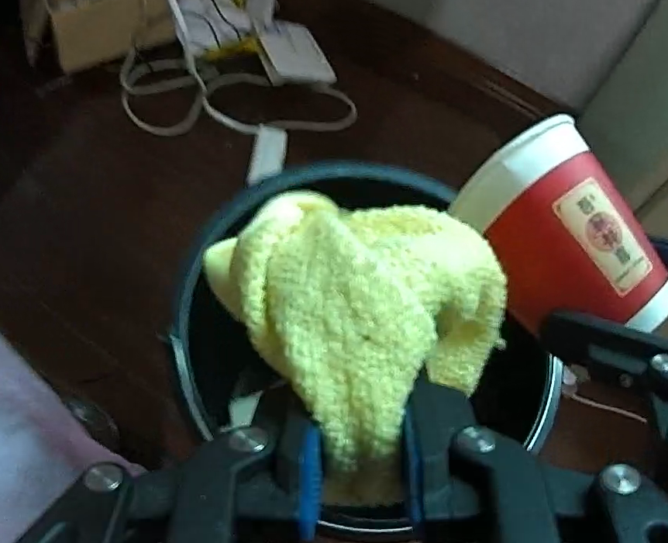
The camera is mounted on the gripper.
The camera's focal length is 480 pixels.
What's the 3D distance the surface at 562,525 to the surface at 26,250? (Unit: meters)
0.593
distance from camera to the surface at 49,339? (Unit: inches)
17.7
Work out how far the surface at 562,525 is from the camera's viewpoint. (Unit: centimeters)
6.7
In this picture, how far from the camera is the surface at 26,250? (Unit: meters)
0.488
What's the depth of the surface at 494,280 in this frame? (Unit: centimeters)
11.8
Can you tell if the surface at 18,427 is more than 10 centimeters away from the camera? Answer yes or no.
yes
